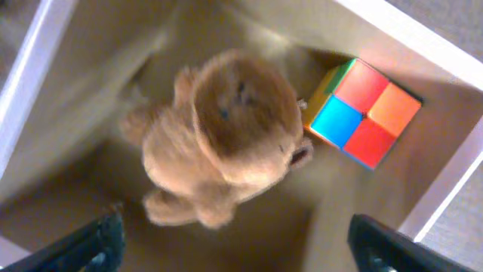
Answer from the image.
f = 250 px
If the gripper shifted slightly right, as seen from its camera, would its distance to the colour cube located at (x=361, y=110) become smaller or larger?
(A) smaller
(B) larger

(A)

Suppose someone mistakenly exchanged the positions of the brown plush toy and the colour cube located at (x=361, y=110). Would the colour cube located at (x=361, y=110) end up on the right or left of the brown plush toy from this camera's view?
(A) left
(B) right

(A)

